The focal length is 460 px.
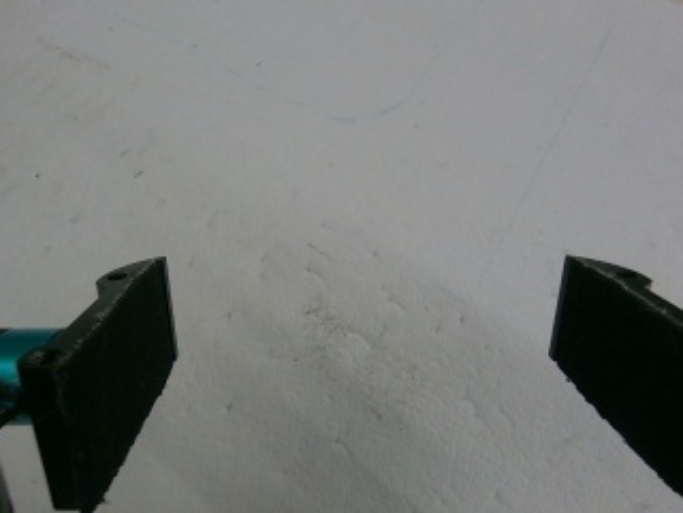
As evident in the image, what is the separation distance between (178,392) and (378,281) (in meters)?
0.09

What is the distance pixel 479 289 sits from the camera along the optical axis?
0.19 m

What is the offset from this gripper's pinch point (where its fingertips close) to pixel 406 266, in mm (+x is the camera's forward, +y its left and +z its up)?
(77, -24, 5)

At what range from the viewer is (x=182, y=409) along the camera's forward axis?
0.16 meters

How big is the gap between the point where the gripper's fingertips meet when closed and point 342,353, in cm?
6.4

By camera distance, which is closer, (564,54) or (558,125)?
(558,125)

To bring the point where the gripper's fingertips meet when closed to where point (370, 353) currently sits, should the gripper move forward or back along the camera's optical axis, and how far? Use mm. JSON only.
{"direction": "forward", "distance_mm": 58}

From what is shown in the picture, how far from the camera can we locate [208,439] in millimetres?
152

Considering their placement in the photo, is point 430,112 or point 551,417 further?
point 430,112

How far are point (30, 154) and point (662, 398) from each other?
241 millimetres

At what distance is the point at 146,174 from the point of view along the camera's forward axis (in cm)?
20.2

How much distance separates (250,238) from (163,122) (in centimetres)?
7.8

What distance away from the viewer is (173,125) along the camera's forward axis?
0.22m

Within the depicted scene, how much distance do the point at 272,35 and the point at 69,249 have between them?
154 millimetres

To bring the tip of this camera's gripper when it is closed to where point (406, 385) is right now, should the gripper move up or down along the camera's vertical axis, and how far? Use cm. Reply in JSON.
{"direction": "down", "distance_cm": 3.7}

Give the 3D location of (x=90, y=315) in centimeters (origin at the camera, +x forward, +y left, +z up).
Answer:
(7.3, 4.1, -1.0)

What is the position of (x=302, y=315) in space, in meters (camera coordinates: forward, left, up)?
(0.176, 0.015, -0.022)

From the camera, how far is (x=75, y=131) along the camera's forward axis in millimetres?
210

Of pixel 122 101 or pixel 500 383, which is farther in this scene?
pixel 122 101

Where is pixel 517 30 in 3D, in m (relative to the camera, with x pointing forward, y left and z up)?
(0.263, -0.097, 0.125)

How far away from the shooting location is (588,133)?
0.23m

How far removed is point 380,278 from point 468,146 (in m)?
0.08

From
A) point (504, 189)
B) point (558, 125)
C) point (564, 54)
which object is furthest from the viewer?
point (564, 54)

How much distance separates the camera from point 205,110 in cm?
22.1

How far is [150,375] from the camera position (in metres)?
0.09

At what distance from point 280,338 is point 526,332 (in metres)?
0.09

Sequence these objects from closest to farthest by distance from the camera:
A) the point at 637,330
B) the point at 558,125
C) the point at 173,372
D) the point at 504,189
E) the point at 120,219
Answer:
the point at 637,330 < the point at 173,372 < the point at 120,219 < the point at 504,189 < the point at 558,125
